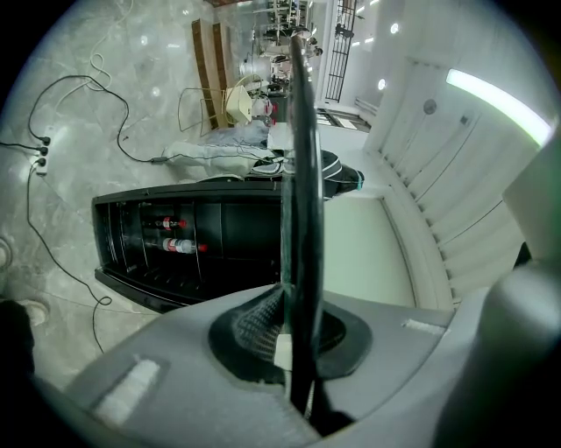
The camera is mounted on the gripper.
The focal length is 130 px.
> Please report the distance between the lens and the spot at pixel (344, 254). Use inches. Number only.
54.9
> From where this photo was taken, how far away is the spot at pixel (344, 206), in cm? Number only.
174.3
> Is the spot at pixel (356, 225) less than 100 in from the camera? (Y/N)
Y
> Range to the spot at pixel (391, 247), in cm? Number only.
142.4
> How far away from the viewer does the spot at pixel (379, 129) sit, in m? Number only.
1.866
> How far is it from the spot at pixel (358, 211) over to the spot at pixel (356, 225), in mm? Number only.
247
